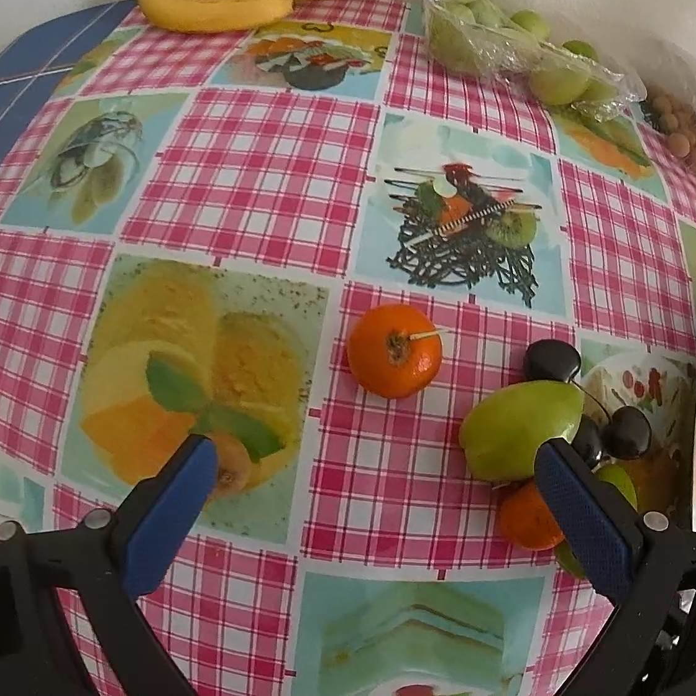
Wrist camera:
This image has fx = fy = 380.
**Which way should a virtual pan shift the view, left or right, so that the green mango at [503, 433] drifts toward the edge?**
Left.

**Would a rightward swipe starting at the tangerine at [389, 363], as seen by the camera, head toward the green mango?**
Yes.

